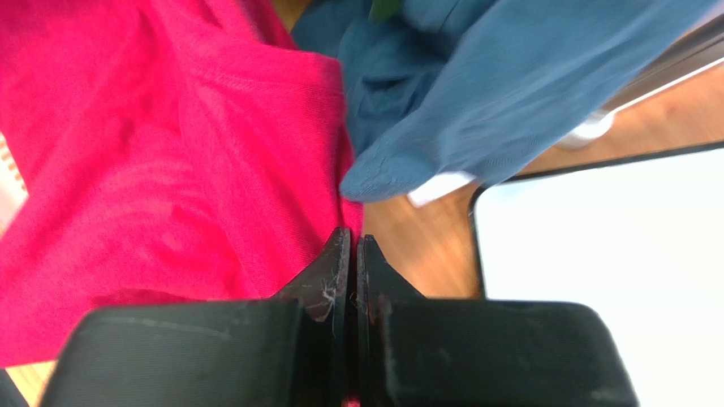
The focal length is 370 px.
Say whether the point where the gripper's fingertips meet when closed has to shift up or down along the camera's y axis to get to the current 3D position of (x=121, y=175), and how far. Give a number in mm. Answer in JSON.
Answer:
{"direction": "up", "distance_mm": 34}

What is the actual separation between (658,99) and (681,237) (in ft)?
0.695

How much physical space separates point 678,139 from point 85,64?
0.552m

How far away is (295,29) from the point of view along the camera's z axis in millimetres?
324

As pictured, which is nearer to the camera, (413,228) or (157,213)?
(157,213)

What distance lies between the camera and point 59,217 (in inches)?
8.30

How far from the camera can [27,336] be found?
175mm

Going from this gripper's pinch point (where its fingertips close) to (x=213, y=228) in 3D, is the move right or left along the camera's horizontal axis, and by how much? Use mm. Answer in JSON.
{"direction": "left", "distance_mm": 79}

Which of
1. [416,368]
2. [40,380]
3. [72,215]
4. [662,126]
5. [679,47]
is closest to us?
[416,368]

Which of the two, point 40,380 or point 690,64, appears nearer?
point 690,64

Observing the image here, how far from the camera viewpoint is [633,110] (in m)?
0.369

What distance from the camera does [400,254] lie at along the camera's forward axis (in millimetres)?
318

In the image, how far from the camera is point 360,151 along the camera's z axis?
0.959 feet

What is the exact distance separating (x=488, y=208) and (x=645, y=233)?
4.09 inches

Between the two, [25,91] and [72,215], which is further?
[25,91]

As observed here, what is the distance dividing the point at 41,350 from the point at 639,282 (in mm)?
358

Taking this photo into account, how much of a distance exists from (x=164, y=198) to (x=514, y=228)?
0.812ft

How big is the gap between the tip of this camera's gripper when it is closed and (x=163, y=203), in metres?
0.122

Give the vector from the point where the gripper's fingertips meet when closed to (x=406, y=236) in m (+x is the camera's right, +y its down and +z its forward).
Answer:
(0.044, 0.013, 0.171)

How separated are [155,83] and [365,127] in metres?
0.166

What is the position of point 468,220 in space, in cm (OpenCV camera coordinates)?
(10.1, 1.7, 32.9)

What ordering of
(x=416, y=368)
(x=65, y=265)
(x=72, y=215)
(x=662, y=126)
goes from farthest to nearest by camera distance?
(x=662, y=126), (x=72, y=215), (x=65, y=265), (x=416, y=368)

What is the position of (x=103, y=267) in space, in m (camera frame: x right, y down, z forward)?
(-0.130, 0.033, 0.184)

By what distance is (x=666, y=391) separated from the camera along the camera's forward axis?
0.238 metres

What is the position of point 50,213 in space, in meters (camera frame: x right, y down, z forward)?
(-0.180, 0.007, 0.211)

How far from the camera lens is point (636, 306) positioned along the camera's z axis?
247 millimetres

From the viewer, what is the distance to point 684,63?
0.768 feet
